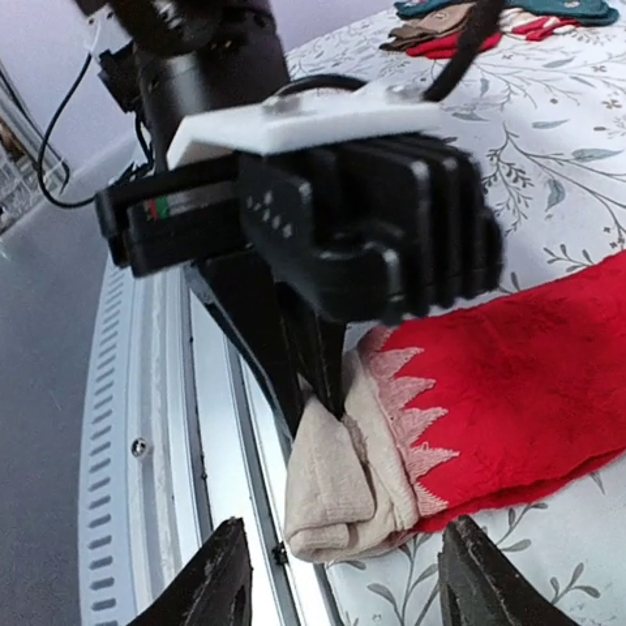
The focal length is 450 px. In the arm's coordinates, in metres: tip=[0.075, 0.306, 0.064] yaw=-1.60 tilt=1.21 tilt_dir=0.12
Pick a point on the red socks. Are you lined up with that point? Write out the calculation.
Red socks: at (573, 352)
Where the gripper would land if lowered straight down: (407, 568)
Error right in the picture: about 0.071 m
Error up in the picture: about 0.059 m
Picture right, in the arm's axes = (cos(yaw), sin(yaw)) = (cos(-1.60), sin(-1.60)) = (-0.029, -1.000)
Picture up, in the arm's axes = (-sin(yaw), cos(yaw)) = (1.000, -0.029)
Move = error right * picture right + error up * picture up = 0.071 * (-0.029, -1.000) + 0.059 * (1.000, -0.029) = (0.057, -0.073) m
Target = tip + move = (0.075, 0.306) + (0.057, -0.073) = (0.132, 0.233) m
Distance to move = sqrt(0.057^2 + (-0.073)^2) = 0.093 m
Lined up (within 0.02 m)? 0.093 >= 0.02, so no
